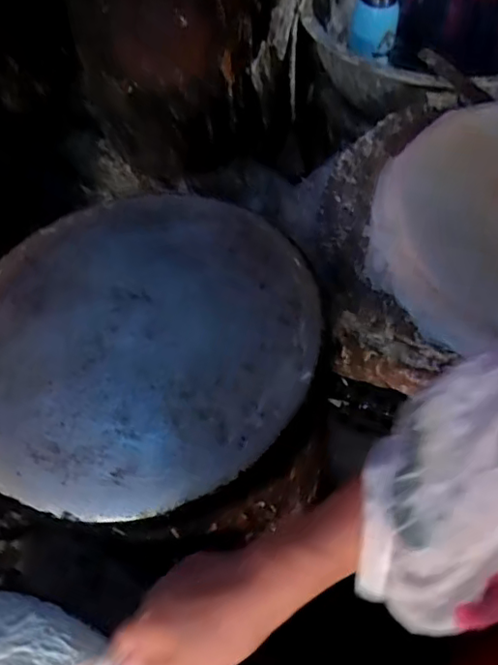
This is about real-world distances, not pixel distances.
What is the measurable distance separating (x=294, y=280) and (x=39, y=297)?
0.263 meters

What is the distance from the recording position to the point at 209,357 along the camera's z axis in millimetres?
568

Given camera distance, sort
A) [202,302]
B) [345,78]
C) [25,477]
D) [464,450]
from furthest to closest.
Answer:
[345,78] → [202,302] → [25,477] → [464,450]

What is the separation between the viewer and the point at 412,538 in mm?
346

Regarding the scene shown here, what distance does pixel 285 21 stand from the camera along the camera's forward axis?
100.4cm

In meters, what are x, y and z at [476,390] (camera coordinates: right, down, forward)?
(0.139, 0.036, 0.358)

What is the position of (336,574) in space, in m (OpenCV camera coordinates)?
(0.056, 0.156, 0.376)

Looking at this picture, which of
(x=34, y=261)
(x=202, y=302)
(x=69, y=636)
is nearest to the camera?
(x=69, y=636)

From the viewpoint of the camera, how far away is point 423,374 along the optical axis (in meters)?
0.690

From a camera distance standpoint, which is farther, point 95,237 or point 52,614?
point 95,237

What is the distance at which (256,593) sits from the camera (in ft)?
1.224

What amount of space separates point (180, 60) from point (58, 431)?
724 millimetres

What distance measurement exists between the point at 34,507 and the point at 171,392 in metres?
0.153

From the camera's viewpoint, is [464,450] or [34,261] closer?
[464,450]

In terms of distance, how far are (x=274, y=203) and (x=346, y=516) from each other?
90.6 centimetres

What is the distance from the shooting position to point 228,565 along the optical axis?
0.394 m

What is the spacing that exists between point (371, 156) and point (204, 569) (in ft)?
1.983

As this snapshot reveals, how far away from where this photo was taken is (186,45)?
3.350ft

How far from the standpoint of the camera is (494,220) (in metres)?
0.680

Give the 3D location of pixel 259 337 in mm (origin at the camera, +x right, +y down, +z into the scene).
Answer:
(11, 6, 582)

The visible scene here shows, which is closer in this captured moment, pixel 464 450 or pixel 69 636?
pixel 464 450

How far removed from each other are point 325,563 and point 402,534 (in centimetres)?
5.8

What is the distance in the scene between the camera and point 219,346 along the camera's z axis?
1.881 feet
